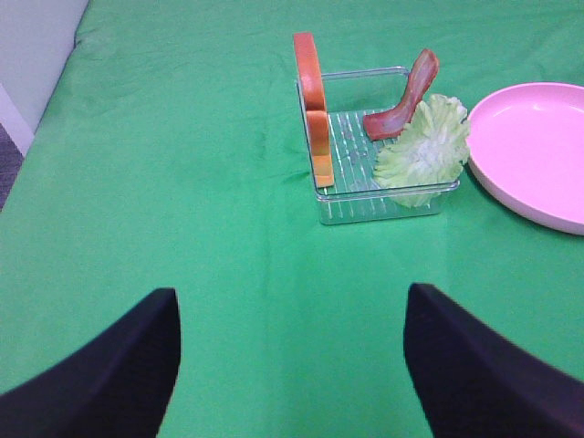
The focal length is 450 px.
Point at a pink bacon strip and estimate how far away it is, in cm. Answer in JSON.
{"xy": [381, 125], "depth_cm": 53.1}
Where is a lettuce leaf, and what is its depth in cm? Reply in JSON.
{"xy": [429, 154], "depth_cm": 45.1}
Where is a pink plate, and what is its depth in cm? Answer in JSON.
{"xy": [526, 139], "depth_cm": 49.9}
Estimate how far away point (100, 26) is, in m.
0.71
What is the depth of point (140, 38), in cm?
68.3
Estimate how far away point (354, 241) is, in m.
0.43
